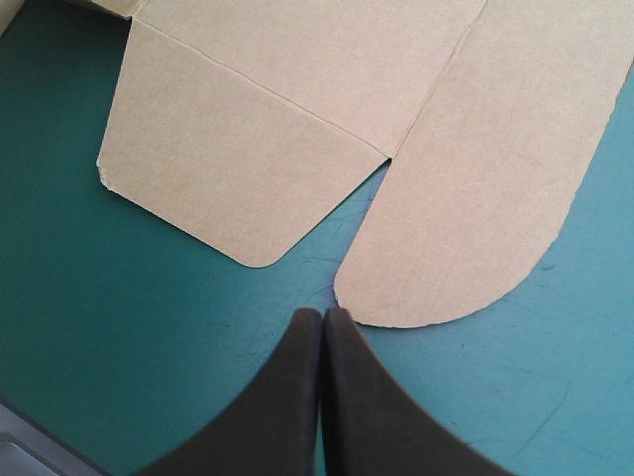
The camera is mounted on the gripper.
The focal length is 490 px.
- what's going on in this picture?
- a dark two-fingered gripper is pointing at a piece of creased brown cardboard lying unfolded on a teal-green surface.
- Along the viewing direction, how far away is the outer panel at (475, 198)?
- 9.5in.
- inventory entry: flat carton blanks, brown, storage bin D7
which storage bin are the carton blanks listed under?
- they're listed under storage bin D7.
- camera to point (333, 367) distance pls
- 3.6in.
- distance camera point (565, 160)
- 9.5in.
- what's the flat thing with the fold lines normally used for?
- folding into a box
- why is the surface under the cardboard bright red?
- it's not red, it's teal-green
